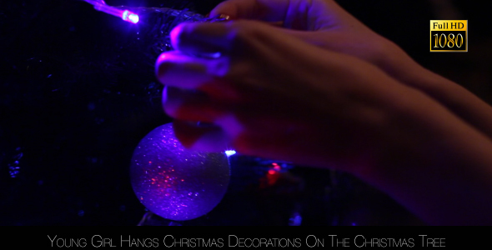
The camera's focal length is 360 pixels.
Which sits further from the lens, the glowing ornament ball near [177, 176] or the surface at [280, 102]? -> glowing ornament ball near [177, 176]
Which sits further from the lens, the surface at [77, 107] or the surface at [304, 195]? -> surface at [304, 195]
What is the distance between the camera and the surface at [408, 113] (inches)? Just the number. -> 7.5
